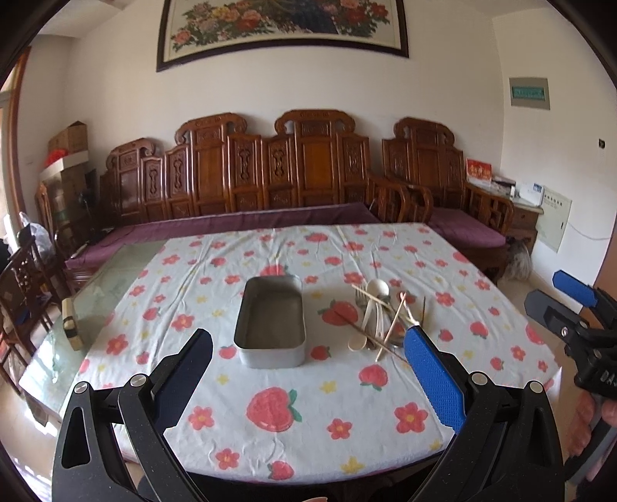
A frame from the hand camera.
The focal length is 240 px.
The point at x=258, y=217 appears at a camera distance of 1.353 metres.
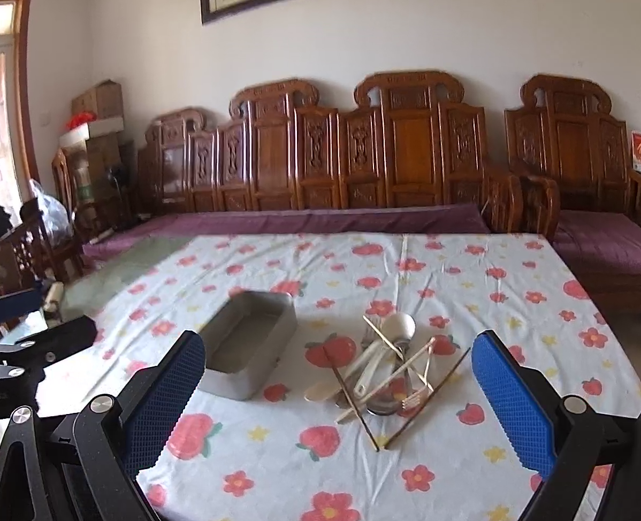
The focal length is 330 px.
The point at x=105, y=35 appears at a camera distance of 1.695 metres.
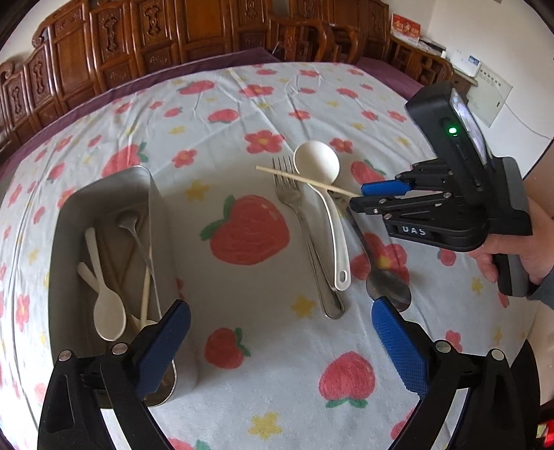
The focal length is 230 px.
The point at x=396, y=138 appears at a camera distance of 0.336 metres.
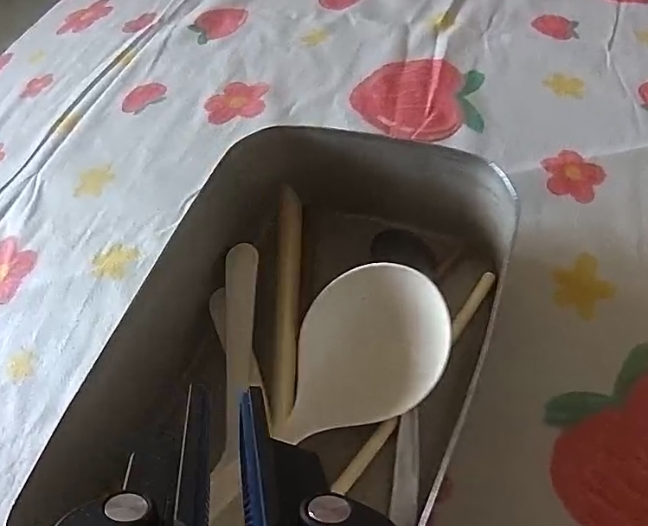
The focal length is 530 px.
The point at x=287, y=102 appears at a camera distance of 0.324 metres.
